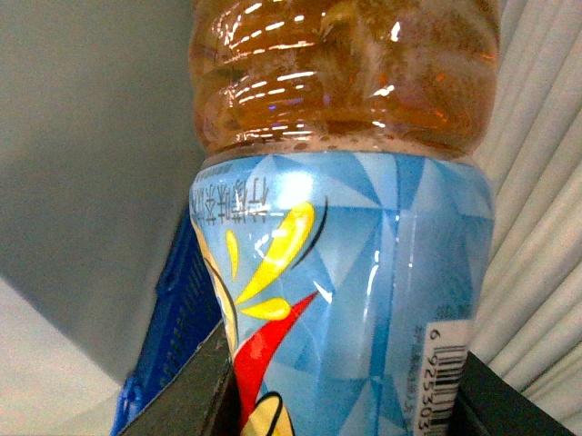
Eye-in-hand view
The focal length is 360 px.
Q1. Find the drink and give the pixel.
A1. [345, 182]

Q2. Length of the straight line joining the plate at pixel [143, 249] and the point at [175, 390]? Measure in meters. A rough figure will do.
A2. I can't answer that: there isn't a plate in the photo.

